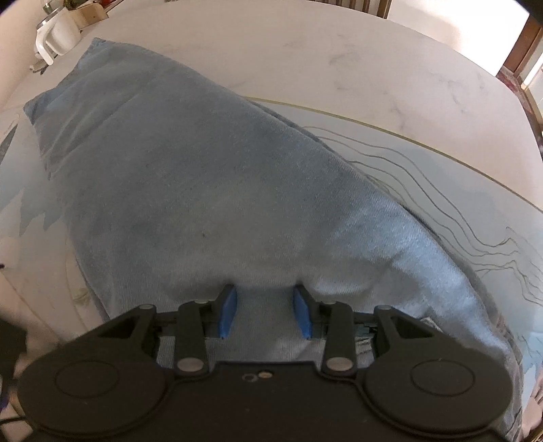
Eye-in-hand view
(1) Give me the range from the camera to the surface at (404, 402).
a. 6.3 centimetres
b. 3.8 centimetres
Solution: b
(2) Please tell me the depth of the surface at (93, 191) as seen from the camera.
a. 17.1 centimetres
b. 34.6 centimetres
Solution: a
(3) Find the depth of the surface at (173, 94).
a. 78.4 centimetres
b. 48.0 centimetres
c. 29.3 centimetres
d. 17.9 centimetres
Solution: d
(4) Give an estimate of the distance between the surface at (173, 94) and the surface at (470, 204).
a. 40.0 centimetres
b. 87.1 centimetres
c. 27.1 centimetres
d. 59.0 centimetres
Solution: c
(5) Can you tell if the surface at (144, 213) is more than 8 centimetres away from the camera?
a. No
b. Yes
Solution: b
